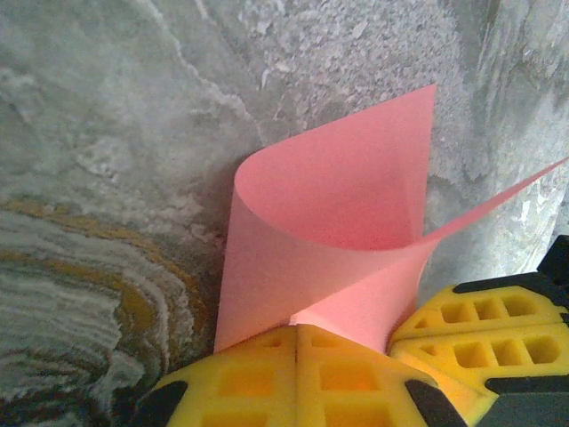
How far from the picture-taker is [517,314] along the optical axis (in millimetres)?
141

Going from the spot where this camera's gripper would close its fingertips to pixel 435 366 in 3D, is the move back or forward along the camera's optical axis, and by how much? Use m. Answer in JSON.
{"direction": "forward", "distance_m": 0.031}

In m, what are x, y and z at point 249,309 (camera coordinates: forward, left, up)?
(0.075, 0.009, -0.021)

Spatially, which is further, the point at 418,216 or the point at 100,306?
the point at 418,216

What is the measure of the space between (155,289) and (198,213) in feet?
0.051

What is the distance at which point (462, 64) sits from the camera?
126 millimetres

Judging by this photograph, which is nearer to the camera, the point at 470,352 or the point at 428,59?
the point at 428,59

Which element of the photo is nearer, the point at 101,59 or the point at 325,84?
the point at 101,59

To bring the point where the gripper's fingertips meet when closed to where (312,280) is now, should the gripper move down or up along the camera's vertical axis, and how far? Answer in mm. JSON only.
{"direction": "up", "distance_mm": 18}

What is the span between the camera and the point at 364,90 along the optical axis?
0.089 metres

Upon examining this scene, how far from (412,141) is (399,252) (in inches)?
1.49

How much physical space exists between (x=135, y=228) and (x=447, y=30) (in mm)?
112

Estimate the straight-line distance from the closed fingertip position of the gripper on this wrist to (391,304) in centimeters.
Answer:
5.5

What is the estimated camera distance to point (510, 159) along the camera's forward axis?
21.2 cm

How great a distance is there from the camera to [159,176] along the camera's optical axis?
56 millimetres

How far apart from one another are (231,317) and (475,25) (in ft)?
0.428

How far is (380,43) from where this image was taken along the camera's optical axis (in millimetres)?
88

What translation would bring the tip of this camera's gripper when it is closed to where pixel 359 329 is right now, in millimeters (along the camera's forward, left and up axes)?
(27, -23, -5)

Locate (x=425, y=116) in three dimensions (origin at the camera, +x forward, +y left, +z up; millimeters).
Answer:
(116, -46, 32)

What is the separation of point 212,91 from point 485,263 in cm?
24.4

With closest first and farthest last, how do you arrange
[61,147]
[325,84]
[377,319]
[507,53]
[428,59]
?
[61,147] < [325,84] < [428,59] < [377,319] < [507,53]

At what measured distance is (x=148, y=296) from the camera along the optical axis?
0.061 m

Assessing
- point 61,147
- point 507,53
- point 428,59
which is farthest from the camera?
point 507,53

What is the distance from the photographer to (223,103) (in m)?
0.061

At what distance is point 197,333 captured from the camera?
71mm

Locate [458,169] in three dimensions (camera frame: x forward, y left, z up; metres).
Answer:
(0.152, -0.074, 0.020)

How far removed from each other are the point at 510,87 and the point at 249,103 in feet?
0.548
